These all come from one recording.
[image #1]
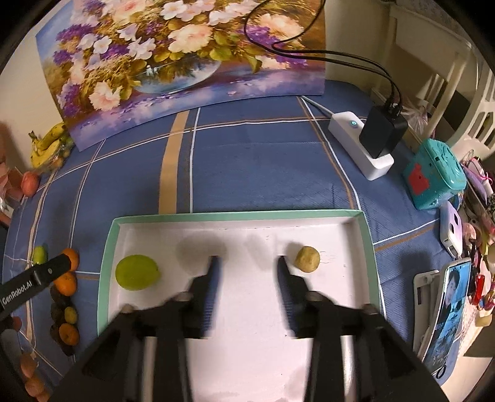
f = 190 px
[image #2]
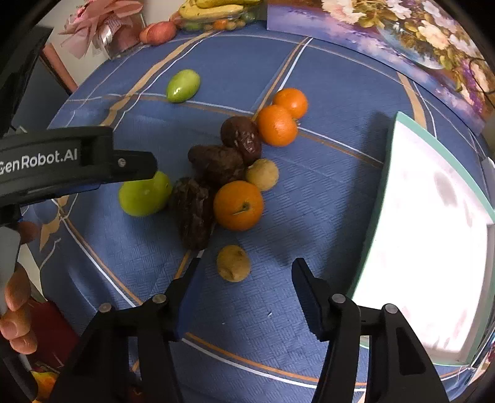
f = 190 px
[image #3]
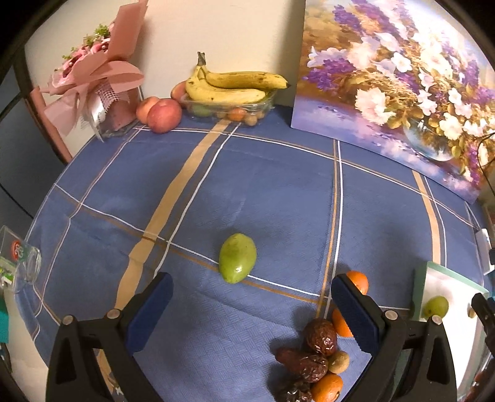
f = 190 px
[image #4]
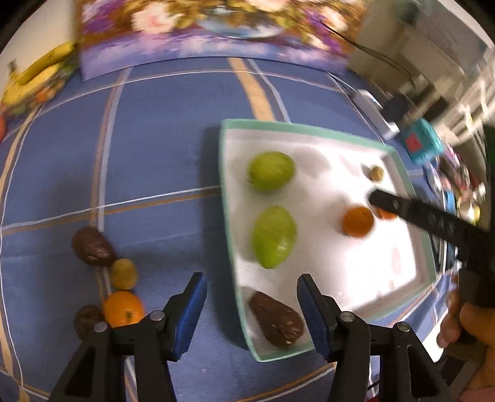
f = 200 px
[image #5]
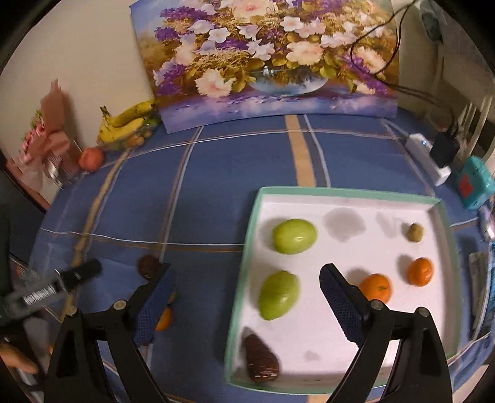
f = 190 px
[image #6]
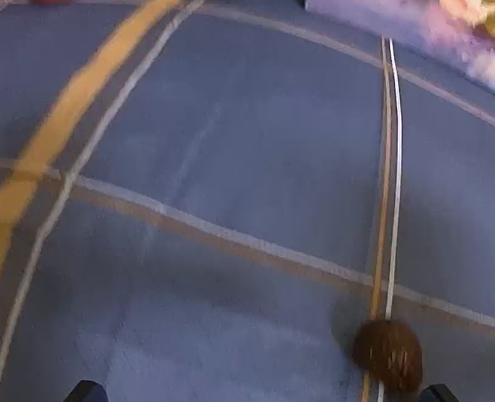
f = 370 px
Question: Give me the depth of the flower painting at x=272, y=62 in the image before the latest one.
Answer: 289 mm.

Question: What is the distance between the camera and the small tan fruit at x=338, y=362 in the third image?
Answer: 132 mm.

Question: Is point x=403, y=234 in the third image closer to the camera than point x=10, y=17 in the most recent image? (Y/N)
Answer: Y.

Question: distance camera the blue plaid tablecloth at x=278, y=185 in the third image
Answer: 261 mm.

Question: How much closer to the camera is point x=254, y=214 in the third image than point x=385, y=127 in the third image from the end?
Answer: 83 mm.

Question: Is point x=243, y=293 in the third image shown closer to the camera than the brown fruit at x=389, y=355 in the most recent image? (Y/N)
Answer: N.

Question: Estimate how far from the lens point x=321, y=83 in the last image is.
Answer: 285 mm.

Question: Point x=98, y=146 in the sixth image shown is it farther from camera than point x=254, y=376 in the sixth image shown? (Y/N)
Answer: Y.

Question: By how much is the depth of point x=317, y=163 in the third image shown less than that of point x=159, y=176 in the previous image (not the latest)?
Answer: 47 mm.

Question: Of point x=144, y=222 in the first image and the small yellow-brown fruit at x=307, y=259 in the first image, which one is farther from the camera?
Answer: Point x=144, y=222 in the first image.

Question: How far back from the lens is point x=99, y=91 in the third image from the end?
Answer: 227 mm.

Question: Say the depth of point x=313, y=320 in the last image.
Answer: 182 mm.

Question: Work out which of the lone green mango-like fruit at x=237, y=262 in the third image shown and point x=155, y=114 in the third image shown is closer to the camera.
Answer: The lone green mango-like fruit at x=237, y=262 in the third image shown.

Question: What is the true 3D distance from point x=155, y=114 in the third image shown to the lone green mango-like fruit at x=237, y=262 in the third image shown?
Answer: 327 mm.

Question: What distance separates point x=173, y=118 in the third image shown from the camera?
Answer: 321 mm.

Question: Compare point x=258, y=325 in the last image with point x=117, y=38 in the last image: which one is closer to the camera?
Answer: Point x=258, y=325 in the last image.

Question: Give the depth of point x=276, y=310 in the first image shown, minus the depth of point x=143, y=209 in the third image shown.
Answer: -78 mm.

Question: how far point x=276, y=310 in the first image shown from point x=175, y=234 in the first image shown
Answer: 135 mm.

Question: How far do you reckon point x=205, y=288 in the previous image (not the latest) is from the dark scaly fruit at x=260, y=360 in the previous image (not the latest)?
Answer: 105 mm.

